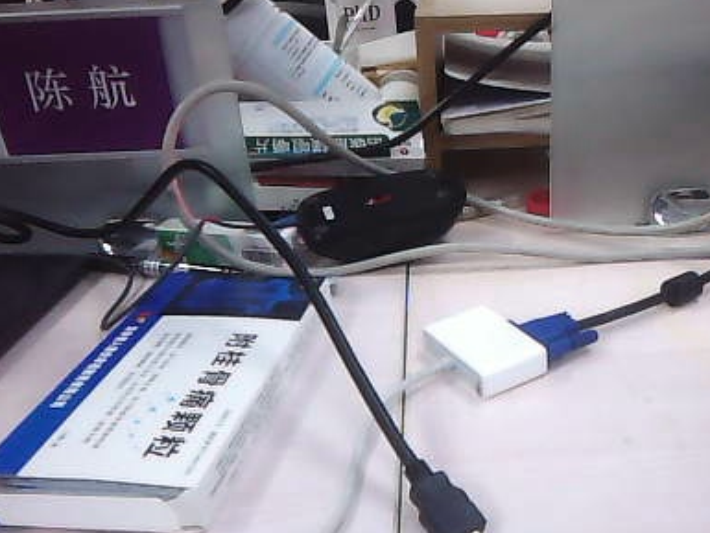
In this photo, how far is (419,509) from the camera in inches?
12.58

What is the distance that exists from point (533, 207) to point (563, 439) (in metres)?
0.26

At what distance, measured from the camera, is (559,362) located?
0.42m

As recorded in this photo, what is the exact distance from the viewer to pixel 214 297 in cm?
48.0

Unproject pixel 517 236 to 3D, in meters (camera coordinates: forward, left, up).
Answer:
(0.566, -0.111, 0.021)

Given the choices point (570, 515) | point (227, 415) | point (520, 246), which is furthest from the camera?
point (520, 246)

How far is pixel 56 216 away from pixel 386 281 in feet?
0.75

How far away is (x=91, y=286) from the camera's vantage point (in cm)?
55.8

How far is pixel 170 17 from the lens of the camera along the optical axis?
0.52 meters

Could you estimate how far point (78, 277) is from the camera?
56.4 cm

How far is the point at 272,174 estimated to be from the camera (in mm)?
596

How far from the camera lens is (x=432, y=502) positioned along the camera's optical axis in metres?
0.32

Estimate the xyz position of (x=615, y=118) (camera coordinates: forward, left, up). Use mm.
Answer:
(533, -168, 96)

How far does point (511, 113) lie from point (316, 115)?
141 millimetres

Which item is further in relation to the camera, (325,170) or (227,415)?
(325,170)

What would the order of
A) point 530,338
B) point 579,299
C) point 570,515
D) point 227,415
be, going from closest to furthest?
1. point 570,515
2. point 227,415
3. point 530,338
4. point 579,299

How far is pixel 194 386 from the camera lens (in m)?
0.40

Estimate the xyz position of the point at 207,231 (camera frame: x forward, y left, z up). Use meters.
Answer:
(0.562, 0.095, 0.022)

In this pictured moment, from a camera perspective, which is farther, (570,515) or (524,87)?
(524,87)

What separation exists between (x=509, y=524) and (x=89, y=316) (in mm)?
304

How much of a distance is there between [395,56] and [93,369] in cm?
47.5

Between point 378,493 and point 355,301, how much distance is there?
0.576 ft

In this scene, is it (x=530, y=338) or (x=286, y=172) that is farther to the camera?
(x=286, y=172)
